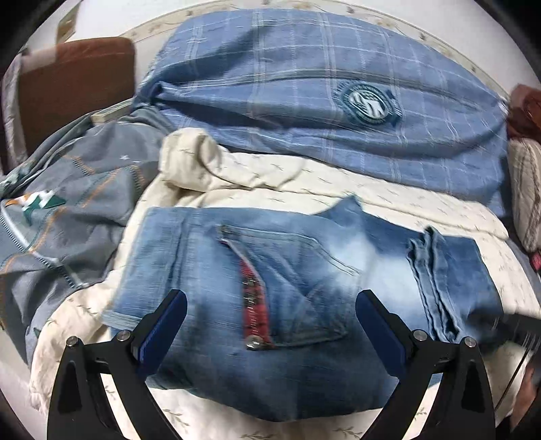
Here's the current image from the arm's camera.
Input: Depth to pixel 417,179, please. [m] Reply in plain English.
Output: Looks like 0.362 m.
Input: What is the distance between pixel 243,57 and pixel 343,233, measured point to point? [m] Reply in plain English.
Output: 0.437 m
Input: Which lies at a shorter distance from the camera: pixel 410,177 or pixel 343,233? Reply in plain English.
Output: That would be pixel 343,233.
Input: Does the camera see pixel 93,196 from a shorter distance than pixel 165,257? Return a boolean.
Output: false
